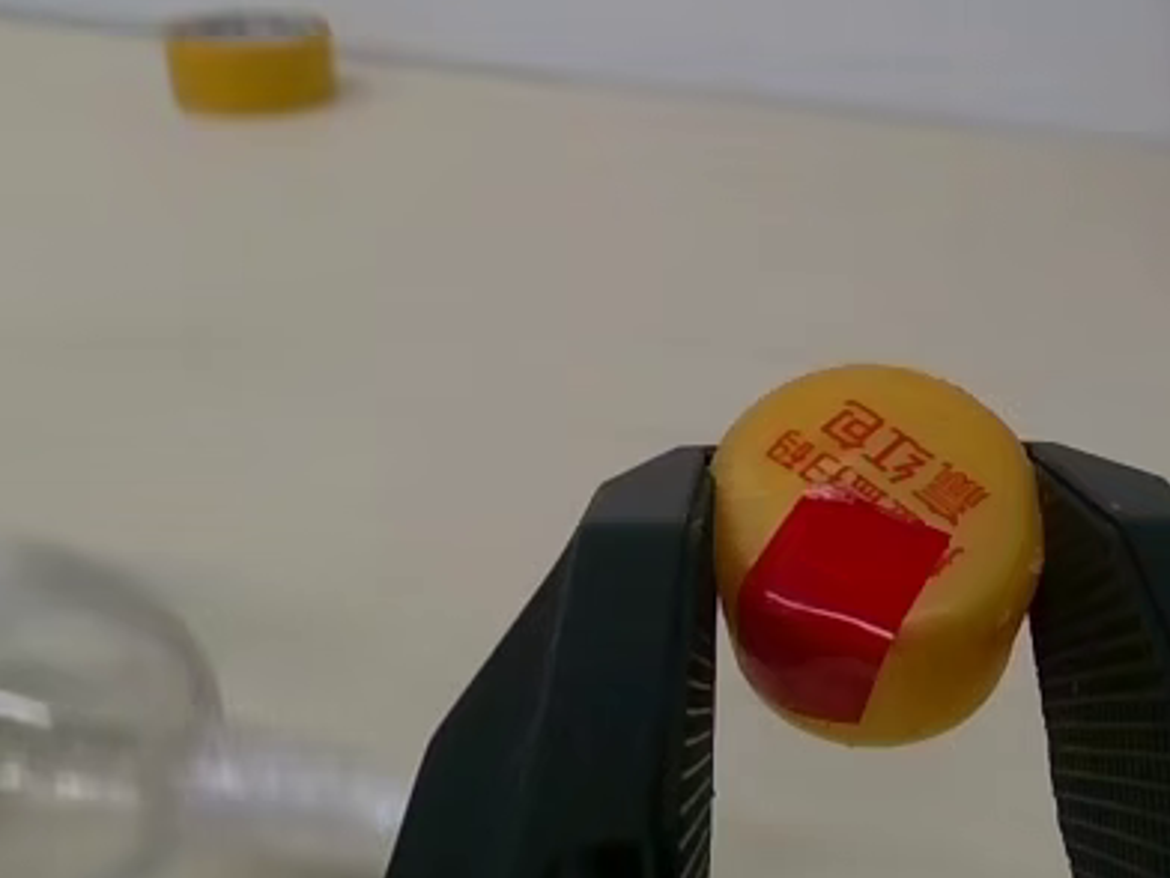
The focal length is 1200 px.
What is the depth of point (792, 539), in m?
0.085
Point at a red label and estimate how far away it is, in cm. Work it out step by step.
Position in the image: (828, 595)
Edge pixels: (776, 700), (875, 509)
Size in pixels = √((875 - 776)² + (700 - 509)²) = 215 px
Actual size ≈ 1.6 cm
Depth = focal length × actual size / size in pixels = 1200 × 1.6 / 215 = 8.9 cm
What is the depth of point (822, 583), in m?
0.082
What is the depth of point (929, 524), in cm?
8.5
